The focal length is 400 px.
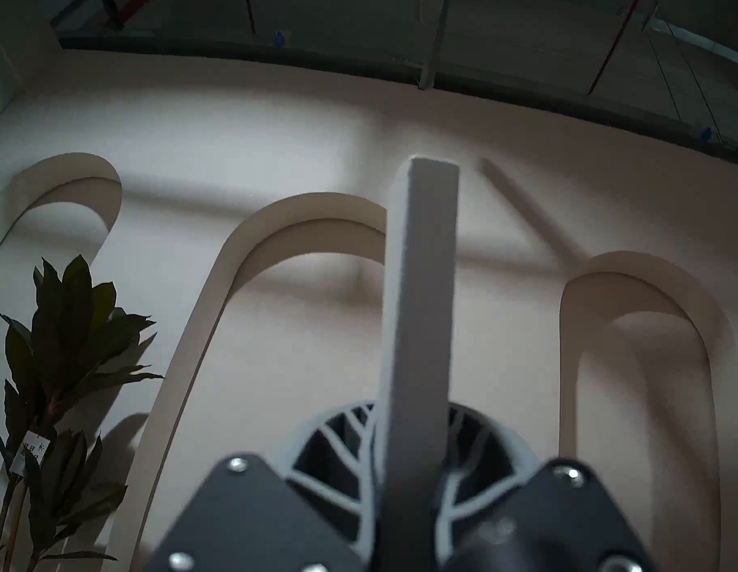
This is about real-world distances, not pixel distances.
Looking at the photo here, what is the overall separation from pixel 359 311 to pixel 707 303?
149.4 cm

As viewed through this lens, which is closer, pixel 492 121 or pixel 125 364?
pixel 125 364

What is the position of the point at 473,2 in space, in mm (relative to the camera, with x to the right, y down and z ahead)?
(866, -2429, 3058)

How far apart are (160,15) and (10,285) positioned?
3.074 metres

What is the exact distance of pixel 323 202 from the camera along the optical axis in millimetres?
1690

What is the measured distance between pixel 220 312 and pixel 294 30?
3.341 meters

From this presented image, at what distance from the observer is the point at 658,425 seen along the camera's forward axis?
1.366 metres

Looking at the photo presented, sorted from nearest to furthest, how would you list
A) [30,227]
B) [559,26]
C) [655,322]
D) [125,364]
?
[125,364], [655,322], [30,227], [559,26]

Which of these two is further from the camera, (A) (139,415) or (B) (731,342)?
(B) (731,342)

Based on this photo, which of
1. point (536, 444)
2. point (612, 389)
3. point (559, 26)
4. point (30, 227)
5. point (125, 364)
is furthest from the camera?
point (559, 26)

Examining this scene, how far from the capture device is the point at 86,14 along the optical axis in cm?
286.0

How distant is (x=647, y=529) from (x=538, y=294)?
3.114 feet

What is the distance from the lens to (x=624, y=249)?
1.520 meters

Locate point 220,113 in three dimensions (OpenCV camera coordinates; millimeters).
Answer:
(-723, -830, 1865)

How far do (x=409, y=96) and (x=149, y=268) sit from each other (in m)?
1.435

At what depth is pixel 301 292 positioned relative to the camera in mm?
1638

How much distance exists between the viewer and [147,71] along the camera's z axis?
6.669ft

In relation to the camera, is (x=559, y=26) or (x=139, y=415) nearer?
(x=139, y=415)

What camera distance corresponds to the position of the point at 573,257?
1.501 metres

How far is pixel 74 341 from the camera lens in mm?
1041

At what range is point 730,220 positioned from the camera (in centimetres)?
161.1

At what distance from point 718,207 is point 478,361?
1546 mm

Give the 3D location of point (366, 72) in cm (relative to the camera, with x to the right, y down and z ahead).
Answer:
(-2.6, -113.9, 203.9)
